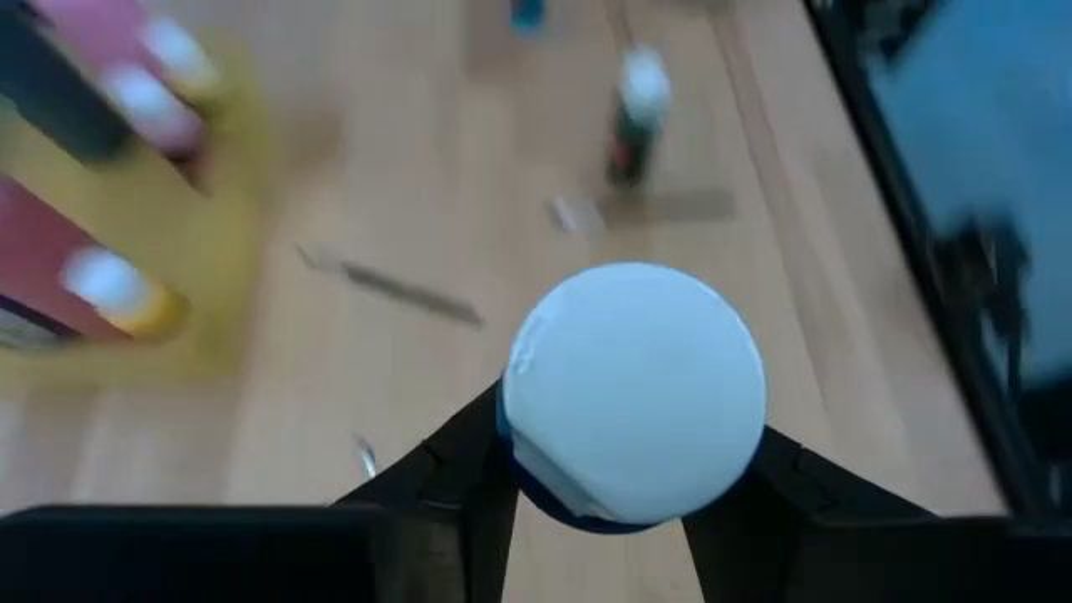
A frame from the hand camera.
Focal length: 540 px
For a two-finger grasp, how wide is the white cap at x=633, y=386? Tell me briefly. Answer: Maybe 2.6 cm.
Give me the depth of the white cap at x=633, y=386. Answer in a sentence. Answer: That's 5.3 cm.
